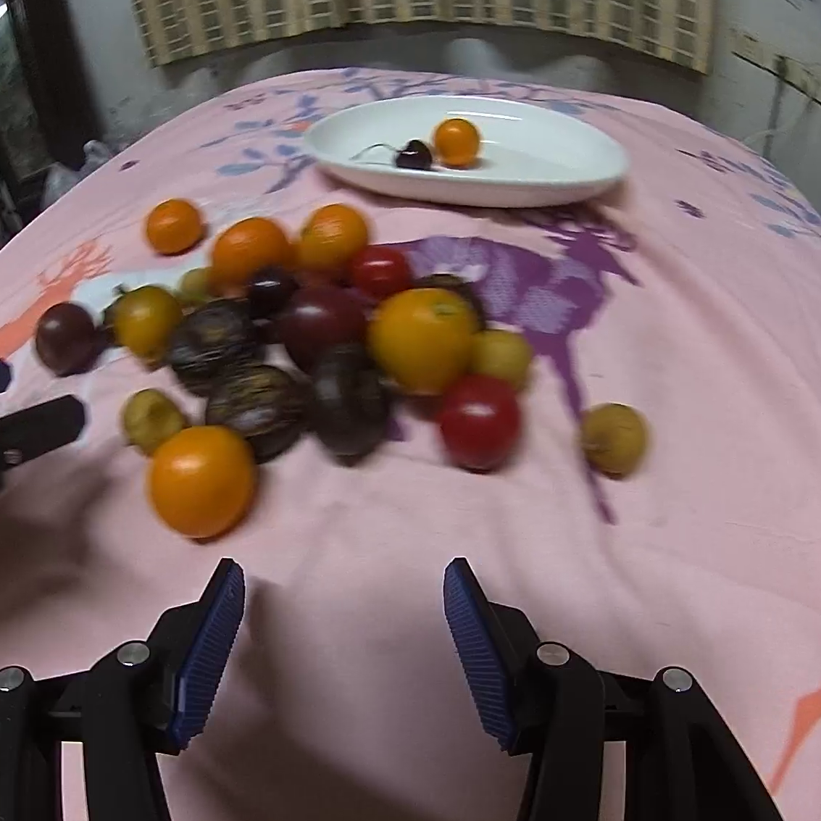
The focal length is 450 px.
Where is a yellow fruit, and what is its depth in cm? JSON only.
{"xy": [421, 332], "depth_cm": 13.5}
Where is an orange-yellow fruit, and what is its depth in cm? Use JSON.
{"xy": [175, 227], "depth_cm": 25.6}
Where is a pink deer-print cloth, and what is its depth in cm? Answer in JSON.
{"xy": [698, 296], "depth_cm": 17.1}
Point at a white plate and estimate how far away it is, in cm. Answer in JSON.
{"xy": [538, 156], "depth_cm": 28.8}
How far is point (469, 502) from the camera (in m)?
0.144
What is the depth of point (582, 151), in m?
0.272
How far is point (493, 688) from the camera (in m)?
0.073
